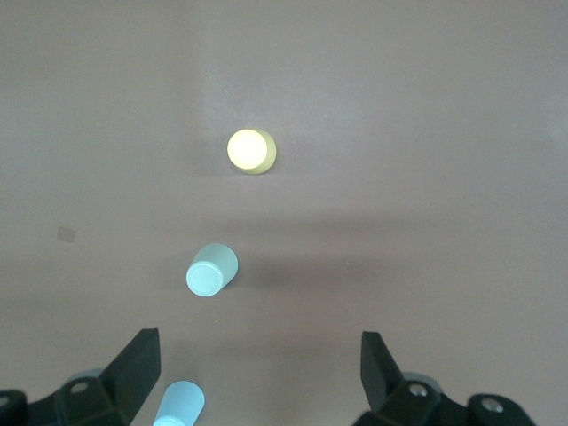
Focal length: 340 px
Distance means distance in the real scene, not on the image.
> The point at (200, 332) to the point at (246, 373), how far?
I get 0.114m.
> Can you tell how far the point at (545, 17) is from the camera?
Roughly 0.535m.
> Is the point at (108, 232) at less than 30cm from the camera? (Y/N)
N.
